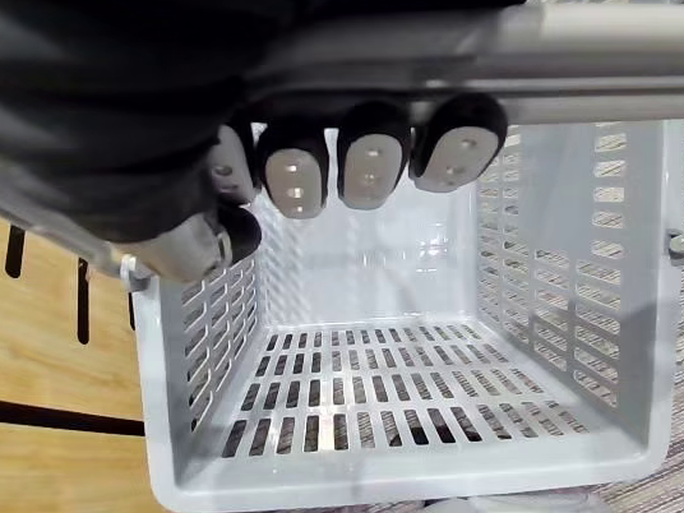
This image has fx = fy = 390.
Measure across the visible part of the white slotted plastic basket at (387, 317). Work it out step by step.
Physical size ≈ 26.2 cm
Edges: (138, 336), (676, 297)
Size in the image = √((676 − 138)² + (336 − 297)²) = 539 px
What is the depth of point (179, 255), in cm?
8.8
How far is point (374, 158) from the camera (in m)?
0.081
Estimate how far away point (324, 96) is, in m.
0.077
